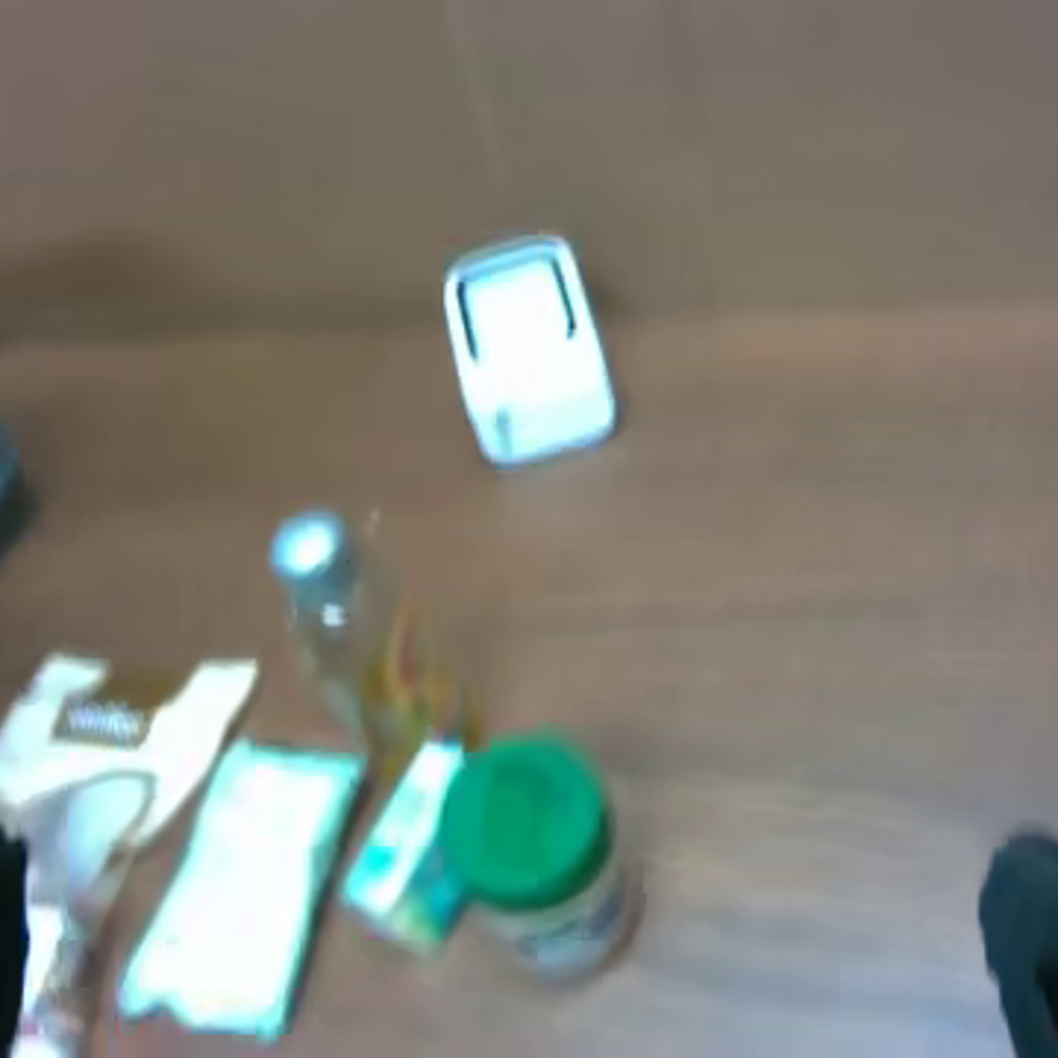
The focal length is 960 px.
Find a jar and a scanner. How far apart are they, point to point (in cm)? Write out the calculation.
Jar: pixel (536, 839), depth ≈ 35.4 cm
Scanner: pixel (530, 351), depth ≈ 60.1 cm
Difference across the image ≈ 22.6 cm
Depth difference = 60.1 − 35.4 = 24.7 cm
Distance = √(difference across the image² + depth difference²) = √(22.6² + 24.7²) = 33.5 cm
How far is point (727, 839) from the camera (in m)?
0.42
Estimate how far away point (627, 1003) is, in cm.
38.3
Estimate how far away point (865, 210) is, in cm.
60.5
